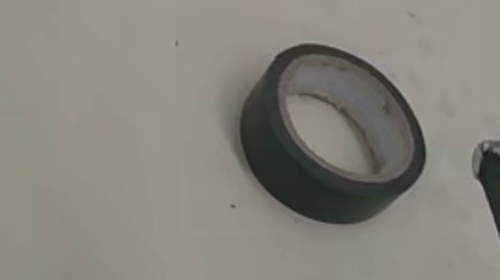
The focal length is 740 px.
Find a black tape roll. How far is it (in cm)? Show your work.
Position in the image: (310, 185)
Edges: (258, 83), (402, 191)
Apparent span = sqrt((402 - 258)^2 + (191 - 83)^2) = 180 px
Physical span ≈ 4.6 cm
Depth = focal length * physical span / apparent span = 740 * 4.6 / 180 = 18.9 cm
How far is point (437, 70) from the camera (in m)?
0.244
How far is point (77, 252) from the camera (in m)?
0.156
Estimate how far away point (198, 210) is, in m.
0.176
